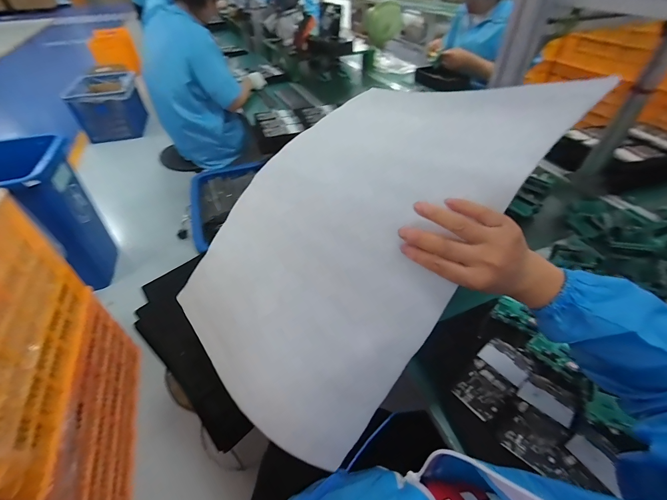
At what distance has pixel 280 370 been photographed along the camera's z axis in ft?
1.24

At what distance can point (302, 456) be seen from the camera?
0.36m

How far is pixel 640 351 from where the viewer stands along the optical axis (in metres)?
0.29

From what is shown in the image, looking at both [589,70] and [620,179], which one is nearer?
[620,179]

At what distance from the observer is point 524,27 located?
1.573 feet

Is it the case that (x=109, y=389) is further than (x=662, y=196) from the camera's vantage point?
Yes

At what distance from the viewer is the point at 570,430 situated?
0.42 meters

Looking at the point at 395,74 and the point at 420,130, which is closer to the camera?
the point at 420,130

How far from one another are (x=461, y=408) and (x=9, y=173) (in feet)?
5.91

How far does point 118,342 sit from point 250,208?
1012mm

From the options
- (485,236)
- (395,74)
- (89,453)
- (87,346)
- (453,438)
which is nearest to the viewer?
(485,236)

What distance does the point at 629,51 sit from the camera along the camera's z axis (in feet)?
5.19

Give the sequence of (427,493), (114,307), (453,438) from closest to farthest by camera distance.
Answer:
1. (427,493)
2. (453,438)
3. (114,307)

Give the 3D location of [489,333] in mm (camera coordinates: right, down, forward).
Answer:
(268, 143, 531)

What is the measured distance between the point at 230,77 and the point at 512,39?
1209 millimetres

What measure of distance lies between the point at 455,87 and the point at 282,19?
1.31 meters

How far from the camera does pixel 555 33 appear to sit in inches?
19.91

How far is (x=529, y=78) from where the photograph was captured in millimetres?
2060

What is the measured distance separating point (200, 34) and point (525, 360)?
1551 mm

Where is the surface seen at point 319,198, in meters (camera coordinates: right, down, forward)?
(-0.021, -0.076, 0.456)

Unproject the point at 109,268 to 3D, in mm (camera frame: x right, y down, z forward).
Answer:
(-1180, 98, 1626)

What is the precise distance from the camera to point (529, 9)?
1.523 feet

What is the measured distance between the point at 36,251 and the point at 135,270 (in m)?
0.98
